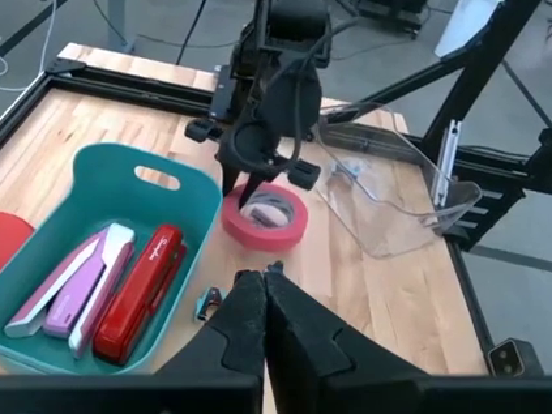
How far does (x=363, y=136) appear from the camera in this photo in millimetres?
828

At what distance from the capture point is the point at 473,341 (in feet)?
1.917

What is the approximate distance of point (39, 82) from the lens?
728mm

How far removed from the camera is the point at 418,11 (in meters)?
4.052

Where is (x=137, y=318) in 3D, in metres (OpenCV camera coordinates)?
(-0.146, 0.117, 0.428)

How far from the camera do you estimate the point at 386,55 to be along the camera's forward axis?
3.643m

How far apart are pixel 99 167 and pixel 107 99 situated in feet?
1.040

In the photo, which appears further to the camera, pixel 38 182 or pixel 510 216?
pixel 510 216

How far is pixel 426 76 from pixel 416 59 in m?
3.294

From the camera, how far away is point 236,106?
765 mm

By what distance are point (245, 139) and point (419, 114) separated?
7.693 feet

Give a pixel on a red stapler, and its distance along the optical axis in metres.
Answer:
(137, 295), 0.433 metres

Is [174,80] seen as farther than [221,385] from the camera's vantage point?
Yes

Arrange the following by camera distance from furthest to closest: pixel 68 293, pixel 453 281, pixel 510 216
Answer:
pixel 510 216, pixel 453 281, pixel 68 293

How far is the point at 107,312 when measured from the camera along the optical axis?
1.378 ft

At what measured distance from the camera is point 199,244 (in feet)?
1.692

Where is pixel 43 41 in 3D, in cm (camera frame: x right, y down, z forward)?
(-145.0, -103.9, 250.6)

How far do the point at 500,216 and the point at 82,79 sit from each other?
88.3cm
